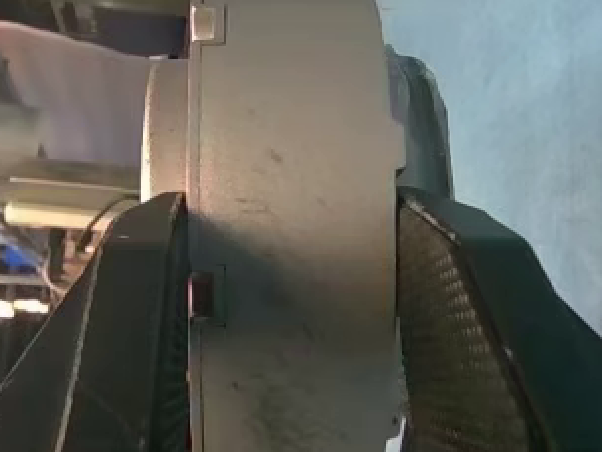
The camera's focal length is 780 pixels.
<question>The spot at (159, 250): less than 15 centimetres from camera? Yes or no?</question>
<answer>yes</answer>
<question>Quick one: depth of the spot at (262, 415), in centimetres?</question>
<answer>~9.9 centimetres</answer>
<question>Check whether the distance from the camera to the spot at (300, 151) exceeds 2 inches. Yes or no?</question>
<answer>yes</answer>
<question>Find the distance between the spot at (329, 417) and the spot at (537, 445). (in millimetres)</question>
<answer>~39 millimetres</answer>
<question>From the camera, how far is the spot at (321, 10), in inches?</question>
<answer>~4.0 inches</answer>
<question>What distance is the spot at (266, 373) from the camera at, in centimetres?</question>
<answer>~9.7 centimetres</answer>
